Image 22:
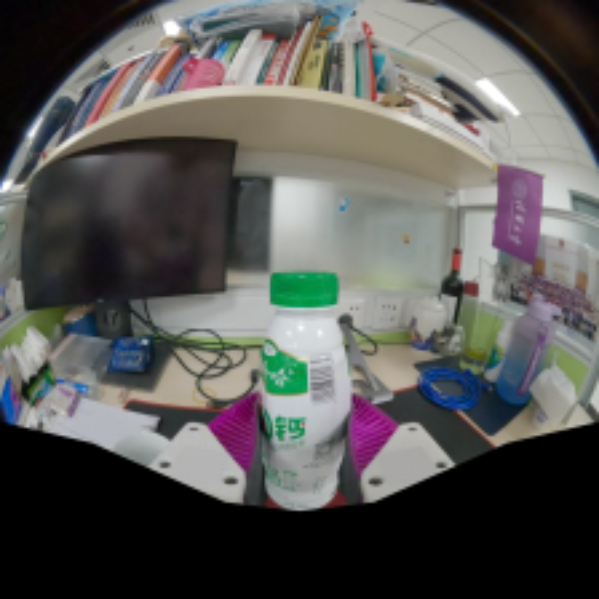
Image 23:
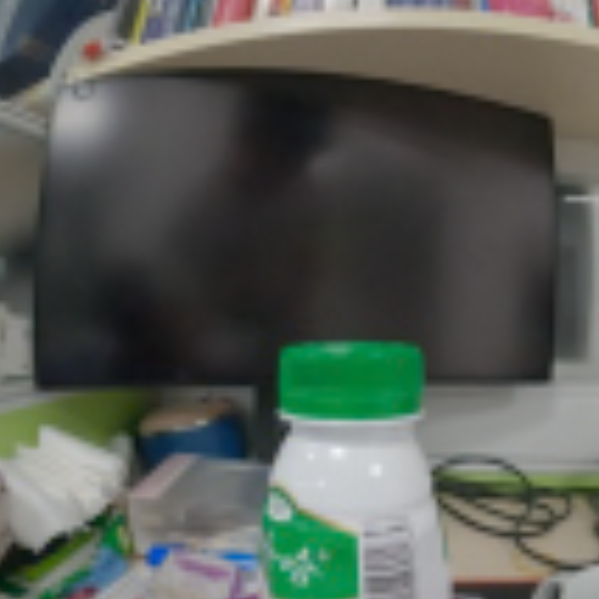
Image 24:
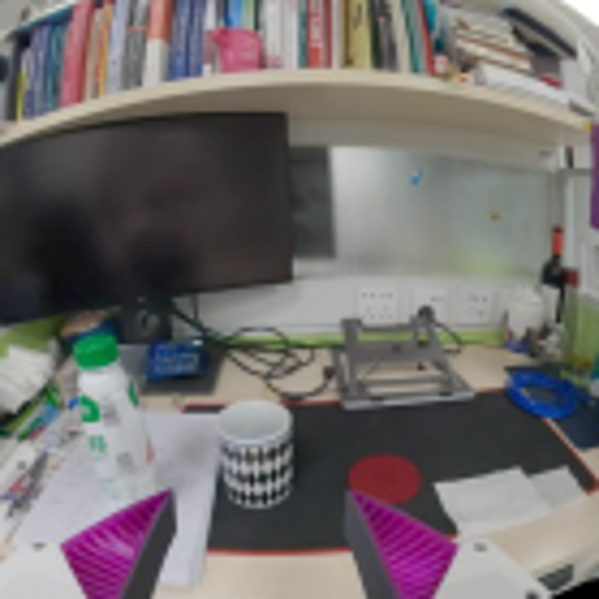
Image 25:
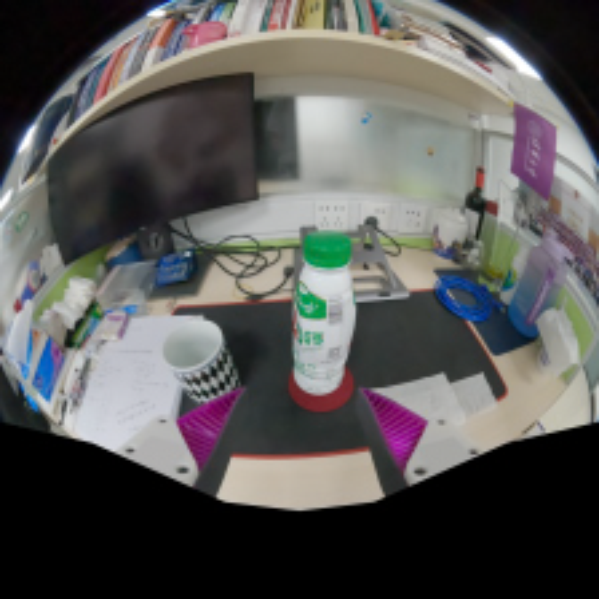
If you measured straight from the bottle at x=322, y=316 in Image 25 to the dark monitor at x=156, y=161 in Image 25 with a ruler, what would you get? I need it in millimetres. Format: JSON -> {"value_mm": 465}
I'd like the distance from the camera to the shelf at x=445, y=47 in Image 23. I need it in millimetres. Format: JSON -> {"value_mm": 403}
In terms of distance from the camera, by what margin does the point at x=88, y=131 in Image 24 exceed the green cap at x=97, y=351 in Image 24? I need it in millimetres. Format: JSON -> {"value_mm": 223}
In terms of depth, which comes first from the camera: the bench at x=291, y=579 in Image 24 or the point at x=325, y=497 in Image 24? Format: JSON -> {"value": "bench at x=291, y=579 in Image 24"}
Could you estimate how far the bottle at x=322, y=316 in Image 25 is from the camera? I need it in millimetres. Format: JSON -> {"value_mm": 200}
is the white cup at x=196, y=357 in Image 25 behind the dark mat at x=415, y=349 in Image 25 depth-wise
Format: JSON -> {"value": false}
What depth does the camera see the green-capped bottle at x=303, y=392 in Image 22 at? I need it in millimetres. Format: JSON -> {"value_mm": 100}
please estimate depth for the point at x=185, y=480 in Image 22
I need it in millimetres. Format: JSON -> {"value_mm": 53}
